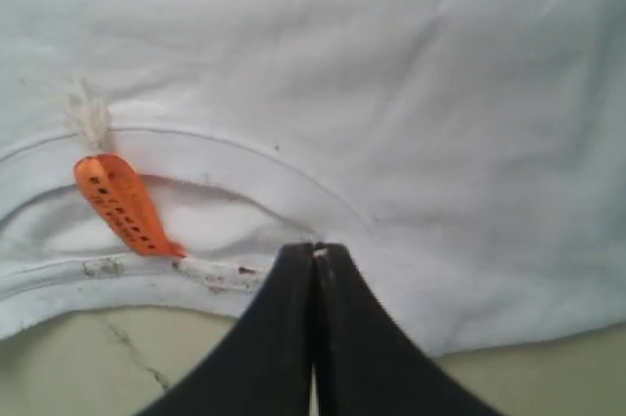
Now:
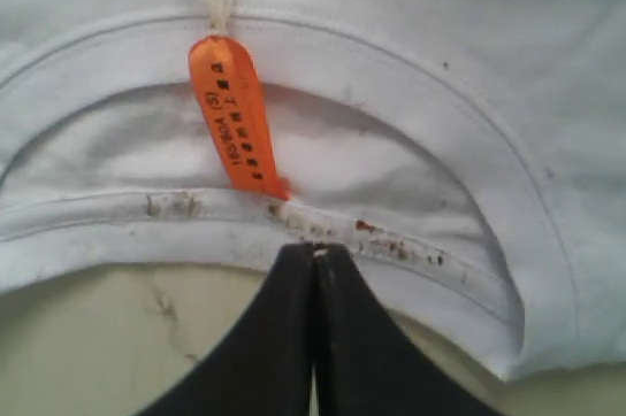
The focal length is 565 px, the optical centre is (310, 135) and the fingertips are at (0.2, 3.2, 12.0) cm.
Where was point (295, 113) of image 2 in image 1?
[177, 192]
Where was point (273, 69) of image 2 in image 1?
[148, 164]
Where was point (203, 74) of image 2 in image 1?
[86, 184]
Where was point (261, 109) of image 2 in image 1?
[145, 196]
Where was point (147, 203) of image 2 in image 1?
[84, 268]
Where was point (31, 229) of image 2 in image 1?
[8, 293]
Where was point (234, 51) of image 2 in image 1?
[106, 164]
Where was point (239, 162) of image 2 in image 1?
[134, 239]
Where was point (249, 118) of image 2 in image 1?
[132, 209]
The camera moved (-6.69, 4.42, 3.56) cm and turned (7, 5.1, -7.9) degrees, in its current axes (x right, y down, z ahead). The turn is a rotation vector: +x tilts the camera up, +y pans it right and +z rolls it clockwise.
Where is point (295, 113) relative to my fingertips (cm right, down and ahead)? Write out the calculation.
Same point in image 1: (177, 192)
Lens distortion: small
Corrected for the turn = (177, 192) rotated by (-7, -5.1, 7.9) degrees = (108, 242)
Disparity in x = 108 − 295 = -187 px
Pixels from centre = 108 − 310 = -202 px
Depth = (focal length × move right − pixels from centre × move ahead) ÷ disparity = (565 × (-6.69) − (-202) × 3.56) ÷ (-187) = (-3779.85 − (-719.12)) ÷ (-187) = -3060.73 ÷ (-187) = 16.4 cm
Right of the camera = (x − centre x) × depth ÷ focal length = (295 − 310) × 16.4 ÷ 565 = -0.4 cm
Down from the camera = (y − centre y) × depth ÷ focal length = (113 − 135) × 16.4 ÷ 565 = -0.6 cm
Offset = (right, down, depth) − fingertips = (-0.4, -0.6, 16.4) − (0.2, 3.2, 12.0) = (-0.6, -3.8, 4.4) cm
Between the fingers? no
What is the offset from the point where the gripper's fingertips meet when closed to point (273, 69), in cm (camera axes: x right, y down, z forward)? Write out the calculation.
Same point in image 1: (148, 164)
Lens distortion: small
Corrected for the turn = (148, 164) rotated by (-7, -5.1, 7.9) degrees = (82, 209)
Disparity in x = 82 − 273 = -191 px
Pixels from centre = 82 − 310 = -228 px
Depth = (focal length × move right − pixels from centre × move ahead) ÷ disparity = (565 × (-6.69) − (-228) × 3.56) ÷ (-191) = (-3779.85 − (-811.68)) ÷ (-191) = -2968.17 ÷ (-191) = 15.5 cm
Right of the camera = (x − centre x) × depth ÷ focal length = (273 − 310) × 15.5 ÷ 565 = -1.0 cm
Down from the camera = (y − centre y) × depth ÷ focal length = (69 − 135) × 15.5 ÷ 565 = -1.8 cm
Offset = (right, down, depth) − fingertips = (-1.0, -1.8, 15.5) − (0.2, 3.2, 12.0) = (-1.2, -5.0, 3.5) cm
Between the fingers? no
